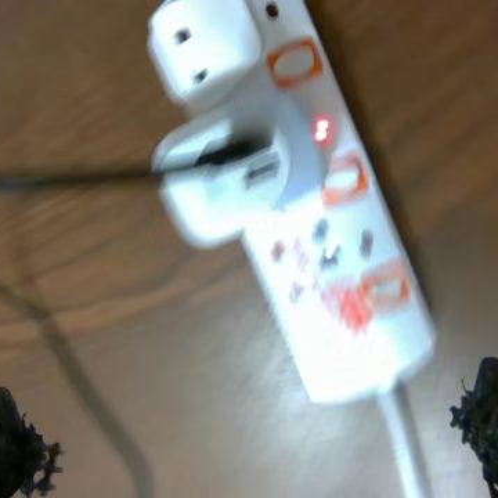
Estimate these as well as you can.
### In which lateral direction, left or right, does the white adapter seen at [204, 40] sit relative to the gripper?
left

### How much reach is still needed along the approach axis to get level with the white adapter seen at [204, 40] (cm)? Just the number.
14.6

